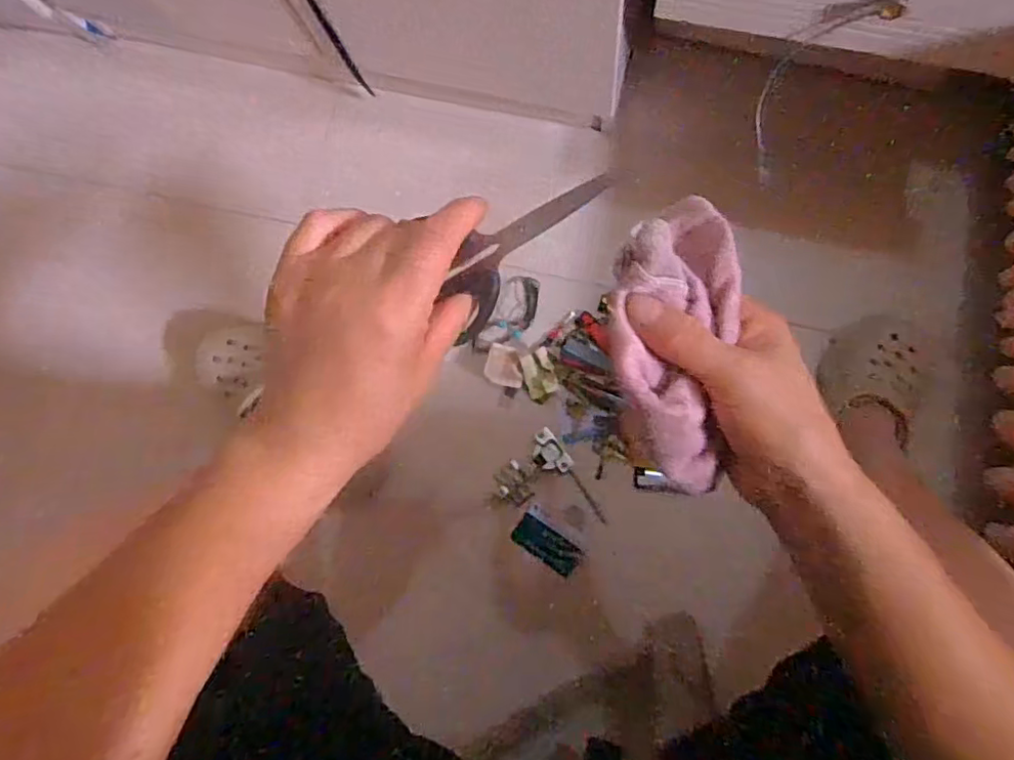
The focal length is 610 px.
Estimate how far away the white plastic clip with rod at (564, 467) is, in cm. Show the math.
Endpoints: (545, 428), (603, 525)
Physical size ≈ 14.0 cm
Size in the image = √((603 - 545)² + (525 - 428)²) = 113 px
Depth = focal length × physical size / size in the image = 610 × 14.0 / 113 = 75.6 cm
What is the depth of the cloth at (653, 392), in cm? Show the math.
Endpoints: (694, 196), (673, 491)
Physical size ≈ 13.6 cm
Size in the image = √((694 - 673)² + (491 - 196)²) = 296 px
Depth = focal length × physical size / size in the image = 610 × 13.6 / 296 = 28.0 cm
